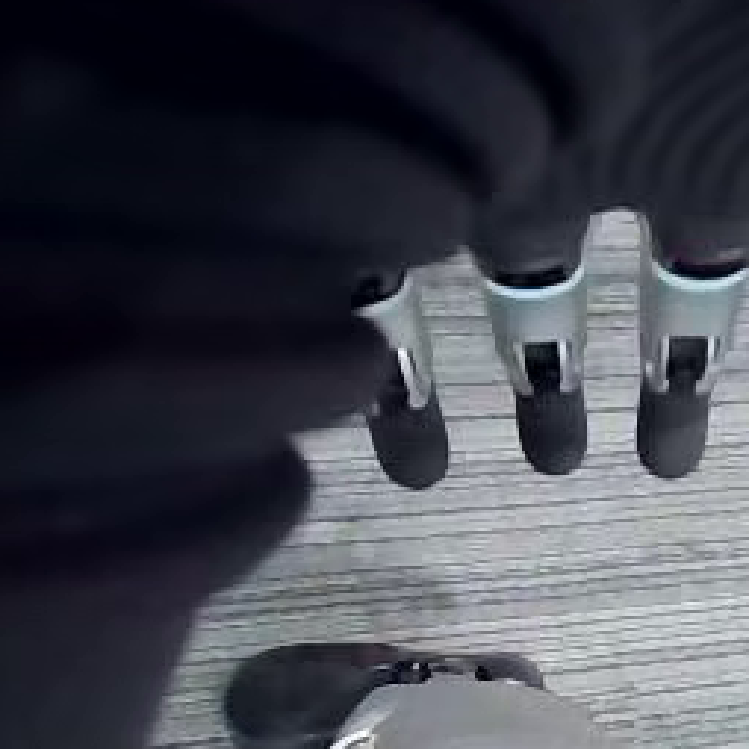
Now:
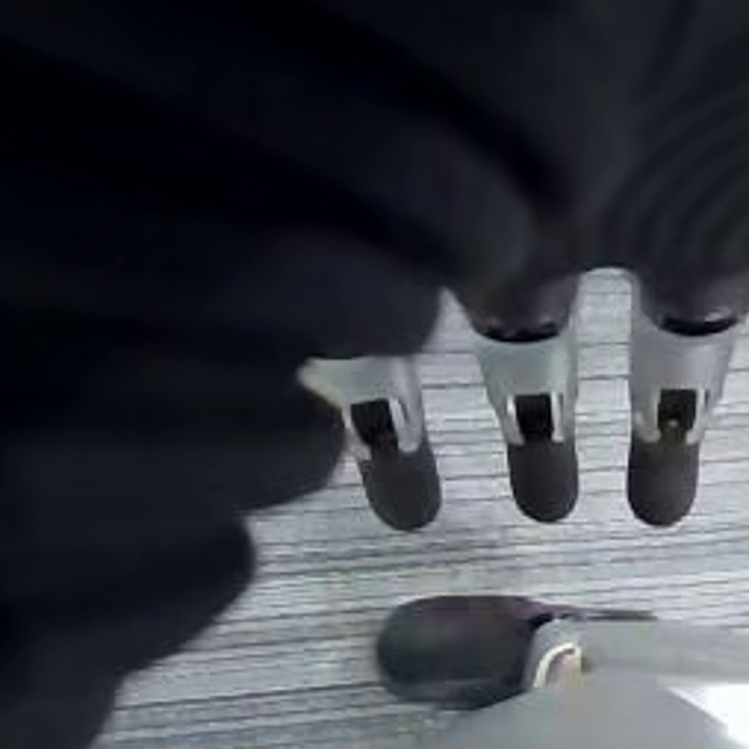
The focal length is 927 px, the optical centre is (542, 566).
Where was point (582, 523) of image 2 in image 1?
[450, 564]
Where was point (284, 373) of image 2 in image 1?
on the gripper
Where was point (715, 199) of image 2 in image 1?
on the gripper
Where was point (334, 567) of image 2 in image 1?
hidden
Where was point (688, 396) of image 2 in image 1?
moved
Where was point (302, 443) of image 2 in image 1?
on the gripper
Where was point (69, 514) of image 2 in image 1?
on the gripper
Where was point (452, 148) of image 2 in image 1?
on the gripper
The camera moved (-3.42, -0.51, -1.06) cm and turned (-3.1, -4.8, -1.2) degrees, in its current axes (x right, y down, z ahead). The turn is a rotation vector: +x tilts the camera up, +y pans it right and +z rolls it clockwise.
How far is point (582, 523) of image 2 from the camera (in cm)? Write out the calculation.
Same point in image 1: (450, 564)
Lens distortion: small
Corrected for the turn = (450, 564) rotated by (3.1, 4.8, 1.2) degrees = (528, 513)
Disparity in x = 528 − 582 = -54 px
Pixels from centre = 528 − 542 = -14 px
Depth = (focal length × move right − pixels from centre × move ahead) / disparity = (927 × (-3.42) − (-14) × (-1.06)) / (-54) = (-3170.34 − 14.84) / (-54) = -3185.18 / (-54) = 59.0 cm
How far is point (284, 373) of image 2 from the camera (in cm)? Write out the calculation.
Same point in image 1: it moves with the camera, so can't triangulate
Depth by eye ≈ 6.7 cm
